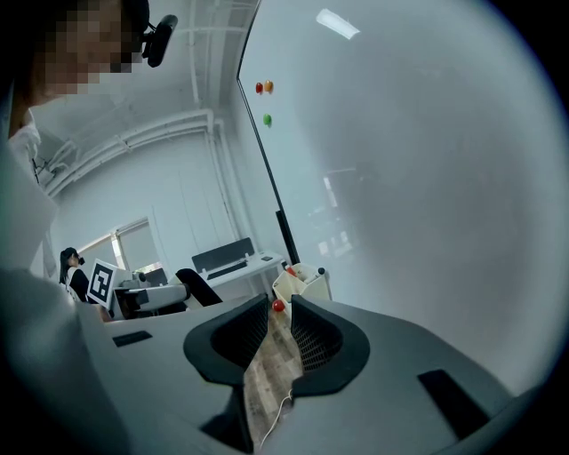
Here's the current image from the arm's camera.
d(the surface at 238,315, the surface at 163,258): 2.14 m
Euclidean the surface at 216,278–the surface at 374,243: 1.45 m
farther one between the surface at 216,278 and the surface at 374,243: the surface at 216,278
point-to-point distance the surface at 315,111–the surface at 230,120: 2.58 m
